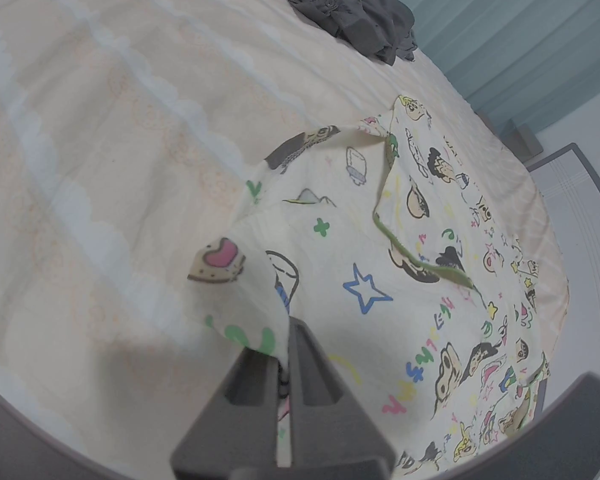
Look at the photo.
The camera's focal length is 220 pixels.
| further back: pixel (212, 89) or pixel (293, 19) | pixel (293, 19) |
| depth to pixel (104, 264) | 68 millimetres |
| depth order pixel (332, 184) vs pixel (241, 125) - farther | pixel (332, 184) |
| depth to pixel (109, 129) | 76 millimetres |
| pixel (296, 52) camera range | 173 millimetres |
